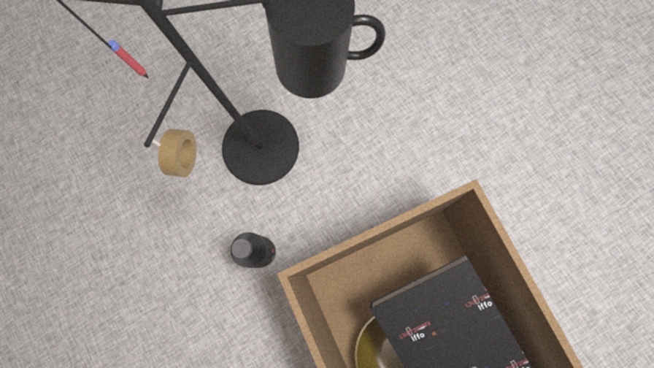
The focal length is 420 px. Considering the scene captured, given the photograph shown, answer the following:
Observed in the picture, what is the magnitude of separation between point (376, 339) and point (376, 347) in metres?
0.014

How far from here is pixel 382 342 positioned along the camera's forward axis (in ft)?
2.421

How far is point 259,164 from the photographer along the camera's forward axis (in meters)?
0.813

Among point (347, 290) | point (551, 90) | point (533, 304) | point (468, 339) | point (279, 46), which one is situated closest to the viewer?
point (279, 46)

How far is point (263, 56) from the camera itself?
0.874m

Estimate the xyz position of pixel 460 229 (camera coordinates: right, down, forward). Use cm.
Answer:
(22.9, 7.8, 71.7)

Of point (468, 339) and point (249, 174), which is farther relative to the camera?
point (249, 174)

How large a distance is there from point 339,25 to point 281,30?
50mm

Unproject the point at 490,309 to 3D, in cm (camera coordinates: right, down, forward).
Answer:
(22.9, 17.6, 58.7)

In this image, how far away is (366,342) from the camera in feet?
2.383

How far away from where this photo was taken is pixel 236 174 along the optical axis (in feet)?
2.664

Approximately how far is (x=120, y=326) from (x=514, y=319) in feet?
2.276

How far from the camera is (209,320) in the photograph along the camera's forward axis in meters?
0.774

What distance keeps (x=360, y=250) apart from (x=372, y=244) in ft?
0.080

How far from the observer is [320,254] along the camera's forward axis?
0.565 m

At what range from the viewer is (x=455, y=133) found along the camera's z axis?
812 mm

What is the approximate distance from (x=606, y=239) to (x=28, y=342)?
1.083 metres

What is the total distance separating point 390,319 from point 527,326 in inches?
7.88

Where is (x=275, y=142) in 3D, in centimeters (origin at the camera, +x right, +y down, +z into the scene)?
(-10.1, -8.1, 81.9)

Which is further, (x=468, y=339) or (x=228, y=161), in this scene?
(x=228, y=161)

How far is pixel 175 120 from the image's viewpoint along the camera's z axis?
0.859 m

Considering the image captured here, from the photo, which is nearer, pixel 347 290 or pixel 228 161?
pixel 347 290

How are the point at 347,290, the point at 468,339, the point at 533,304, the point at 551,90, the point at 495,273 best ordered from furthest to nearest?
the point at 551,90 → the point at 347,290 → the point at 495,273 → the point at 468,339 → the point at 533,304
